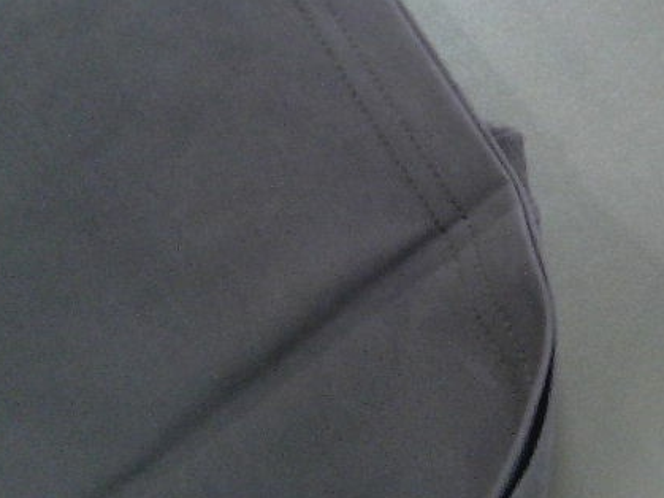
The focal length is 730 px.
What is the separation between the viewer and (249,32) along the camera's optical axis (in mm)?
190

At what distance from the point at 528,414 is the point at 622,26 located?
0.323 feet

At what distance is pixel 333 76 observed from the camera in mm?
185

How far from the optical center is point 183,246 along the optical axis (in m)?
0.189

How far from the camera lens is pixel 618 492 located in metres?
0.170

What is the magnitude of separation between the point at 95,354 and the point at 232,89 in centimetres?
7.6

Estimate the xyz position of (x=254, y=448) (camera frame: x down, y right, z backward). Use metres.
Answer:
(0.049, -0.019, -0.182)

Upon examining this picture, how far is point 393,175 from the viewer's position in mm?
180

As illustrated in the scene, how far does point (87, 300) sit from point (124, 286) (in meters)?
0.010

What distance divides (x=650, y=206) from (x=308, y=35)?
0.095 m

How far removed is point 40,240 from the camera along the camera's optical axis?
0.196 m

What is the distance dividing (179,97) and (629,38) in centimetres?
11.5

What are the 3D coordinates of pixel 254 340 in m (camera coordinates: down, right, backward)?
(0.023, -0.019, -0.183)

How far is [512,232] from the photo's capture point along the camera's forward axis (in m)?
0.172

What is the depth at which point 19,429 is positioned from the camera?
0.632 ft

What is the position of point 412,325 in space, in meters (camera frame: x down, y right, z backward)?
(0.019, 0.020, -0.176)

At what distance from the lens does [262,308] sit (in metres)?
0.184

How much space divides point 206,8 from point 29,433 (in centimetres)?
11.8

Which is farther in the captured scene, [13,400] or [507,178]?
[13,400]
